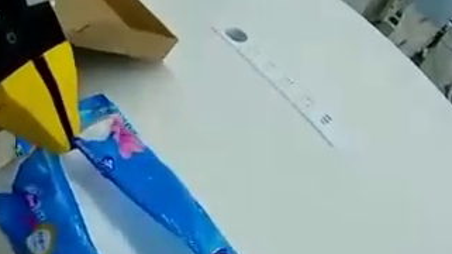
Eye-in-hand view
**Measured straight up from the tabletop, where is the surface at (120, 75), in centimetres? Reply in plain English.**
It's 0.0 centimetres up.

